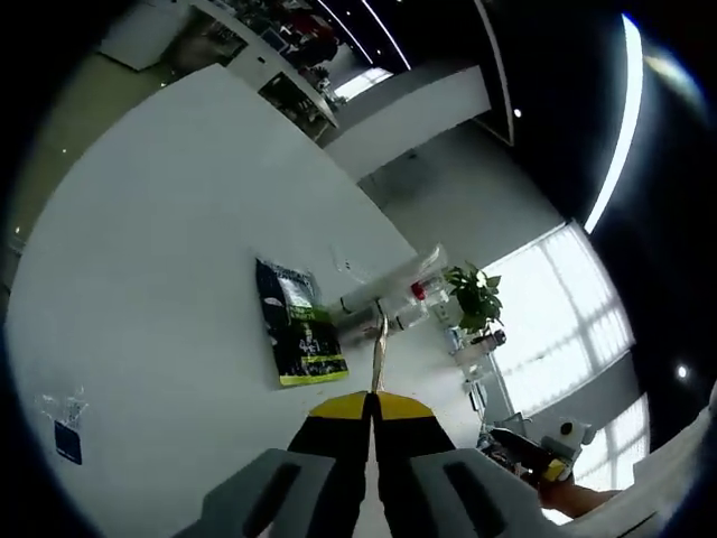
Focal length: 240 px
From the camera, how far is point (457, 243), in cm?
Approximately 262.4 cm.
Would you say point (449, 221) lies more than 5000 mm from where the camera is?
no
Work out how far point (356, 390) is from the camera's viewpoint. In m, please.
Depth: 0.304 m.
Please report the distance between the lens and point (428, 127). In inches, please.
88.7 in or so.
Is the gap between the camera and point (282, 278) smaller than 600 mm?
yes
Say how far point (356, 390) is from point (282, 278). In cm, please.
It comes to 18.0 cm.
